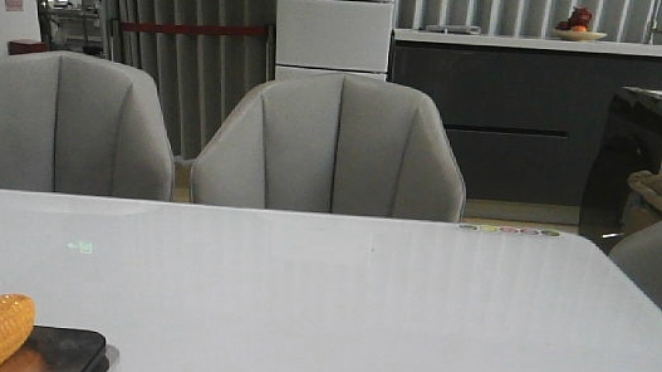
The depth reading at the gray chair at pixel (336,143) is 117.1cm.
